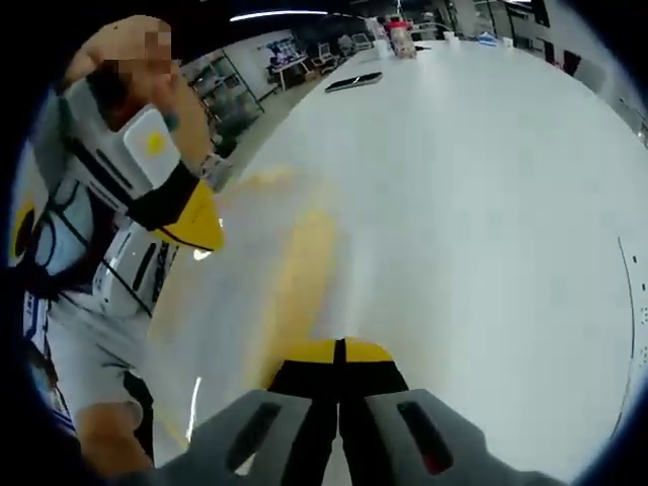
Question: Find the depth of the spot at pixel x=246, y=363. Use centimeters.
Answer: roughly 16.2 centimeters

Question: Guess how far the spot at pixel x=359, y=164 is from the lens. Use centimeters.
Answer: roughly 24.8 centimeters

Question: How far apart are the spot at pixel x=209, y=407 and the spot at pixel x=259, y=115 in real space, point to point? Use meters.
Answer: roughly 4.818 meters

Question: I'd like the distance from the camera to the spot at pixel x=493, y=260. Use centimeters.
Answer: roughly 13.1 centimeters

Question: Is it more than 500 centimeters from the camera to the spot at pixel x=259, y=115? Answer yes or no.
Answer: no

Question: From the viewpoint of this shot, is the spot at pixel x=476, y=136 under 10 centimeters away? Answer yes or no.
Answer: no

